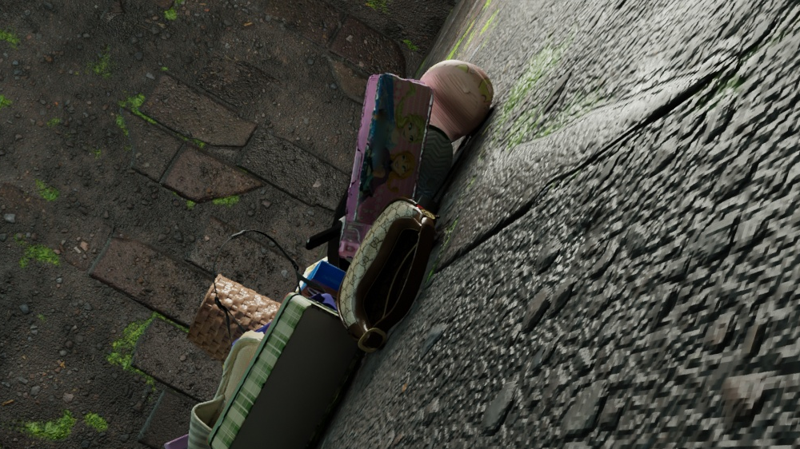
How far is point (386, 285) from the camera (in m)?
0.76
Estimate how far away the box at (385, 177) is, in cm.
89.0
